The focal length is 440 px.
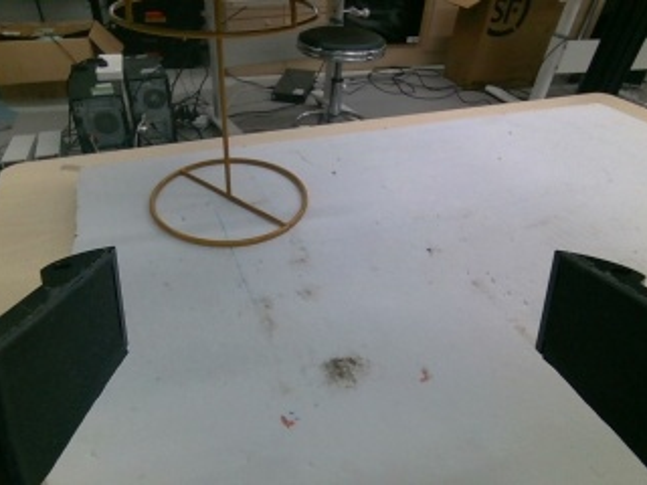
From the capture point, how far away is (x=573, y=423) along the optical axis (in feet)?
0.920

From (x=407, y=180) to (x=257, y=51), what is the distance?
2.225 m

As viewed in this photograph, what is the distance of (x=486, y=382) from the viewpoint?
0.298m

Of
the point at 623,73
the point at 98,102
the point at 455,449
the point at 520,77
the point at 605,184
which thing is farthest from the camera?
the point at 520,77

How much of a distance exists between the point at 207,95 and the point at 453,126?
6.399 feet

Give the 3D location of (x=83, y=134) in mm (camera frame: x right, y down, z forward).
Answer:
(-811, -367, 1411)

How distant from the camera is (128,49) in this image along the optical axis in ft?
8.432

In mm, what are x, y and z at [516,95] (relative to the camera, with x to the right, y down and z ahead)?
(1062, -813, 2510)

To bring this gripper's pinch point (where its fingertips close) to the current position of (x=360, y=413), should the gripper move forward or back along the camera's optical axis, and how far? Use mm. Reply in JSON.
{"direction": "forward", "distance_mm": 158}

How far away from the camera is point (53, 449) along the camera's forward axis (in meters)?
0.062

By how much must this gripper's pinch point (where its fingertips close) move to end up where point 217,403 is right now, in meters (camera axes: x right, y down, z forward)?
(-0.066, 0.093, 0.153)

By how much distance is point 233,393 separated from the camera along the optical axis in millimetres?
273

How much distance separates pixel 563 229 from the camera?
0.449 m

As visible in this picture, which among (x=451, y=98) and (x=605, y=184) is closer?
(x=605, y=184)

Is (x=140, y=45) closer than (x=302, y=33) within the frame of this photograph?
No

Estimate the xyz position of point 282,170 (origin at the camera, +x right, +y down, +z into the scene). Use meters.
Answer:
(-0.047, -0.081, 0.490)

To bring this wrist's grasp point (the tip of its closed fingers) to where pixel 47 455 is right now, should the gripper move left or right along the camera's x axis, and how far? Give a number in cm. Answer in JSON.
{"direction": "left", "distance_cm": 4.1}

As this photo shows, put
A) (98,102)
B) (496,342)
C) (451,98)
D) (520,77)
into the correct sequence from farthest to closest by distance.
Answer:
(520,77)
(451,98)
(98,102)
(496,342)

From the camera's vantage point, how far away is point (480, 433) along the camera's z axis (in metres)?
0.269

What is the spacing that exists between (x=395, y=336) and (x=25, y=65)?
249.1cm

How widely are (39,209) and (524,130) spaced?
24.75 inches

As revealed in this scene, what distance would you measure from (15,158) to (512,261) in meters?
1.616

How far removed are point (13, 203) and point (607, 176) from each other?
0.674 meters

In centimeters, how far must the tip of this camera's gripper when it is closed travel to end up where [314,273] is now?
25.4

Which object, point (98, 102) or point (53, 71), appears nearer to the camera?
point (98, 102)

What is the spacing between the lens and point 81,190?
1.432 feet

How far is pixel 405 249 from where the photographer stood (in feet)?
1.321
